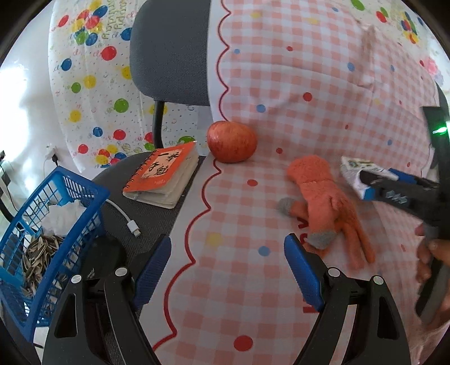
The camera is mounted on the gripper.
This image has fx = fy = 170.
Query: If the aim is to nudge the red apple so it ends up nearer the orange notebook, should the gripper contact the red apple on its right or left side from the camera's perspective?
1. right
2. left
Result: 1. right
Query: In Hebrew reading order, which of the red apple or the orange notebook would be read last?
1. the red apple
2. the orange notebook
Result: 2. the orange notebook
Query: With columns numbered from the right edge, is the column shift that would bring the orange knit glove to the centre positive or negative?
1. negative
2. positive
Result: 2. positive
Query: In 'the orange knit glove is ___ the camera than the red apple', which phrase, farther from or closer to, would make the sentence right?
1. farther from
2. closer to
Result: 2. closer to
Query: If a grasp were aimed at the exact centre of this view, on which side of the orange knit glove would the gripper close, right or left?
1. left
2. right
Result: 1. left
